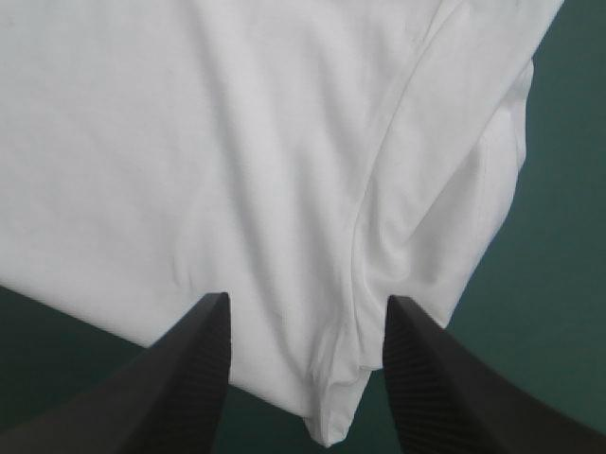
How far are you from the white cloth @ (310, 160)? Measure from the fingertips.
approximately 15.0 centimeters

